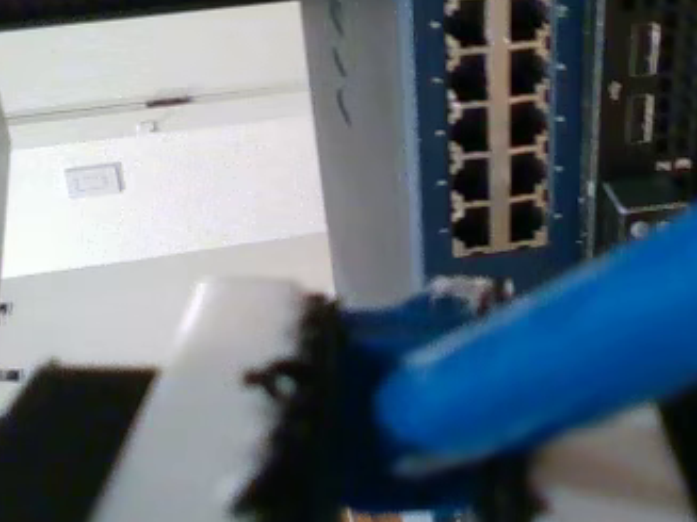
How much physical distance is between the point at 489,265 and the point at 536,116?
4.5 cm

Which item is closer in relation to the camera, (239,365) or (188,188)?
(239,365)

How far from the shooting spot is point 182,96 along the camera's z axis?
12.068 feet

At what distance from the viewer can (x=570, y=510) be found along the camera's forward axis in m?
0.078

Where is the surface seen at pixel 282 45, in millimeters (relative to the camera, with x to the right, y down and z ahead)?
(-182, -598, 3673)

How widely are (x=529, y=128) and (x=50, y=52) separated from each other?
3.411 m

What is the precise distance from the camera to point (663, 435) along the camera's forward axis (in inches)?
3.38

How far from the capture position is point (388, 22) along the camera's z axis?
13.14 inches

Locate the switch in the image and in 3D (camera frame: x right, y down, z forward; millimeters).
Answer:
(491, 52), at (35, -52, 322)

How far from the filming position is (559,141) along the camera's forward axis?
13.33 inches

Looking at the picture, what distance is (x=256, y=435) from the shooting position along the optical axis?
0.085 m

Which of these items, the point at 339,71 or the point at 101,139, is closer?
the point at 339,71

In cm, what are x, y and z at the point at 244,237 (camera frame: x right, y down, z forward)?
(-29.6, -6.6, 372.9)

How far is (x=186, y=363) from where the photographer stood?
0.310 ft

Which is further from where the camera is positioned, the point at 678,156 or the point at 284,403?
the point at 678,156

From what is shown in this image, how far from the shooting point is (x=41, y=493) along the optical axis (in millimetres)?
80

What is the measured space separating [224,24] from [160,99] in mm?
273

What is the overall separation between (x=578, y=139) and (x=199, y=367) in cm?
25.8
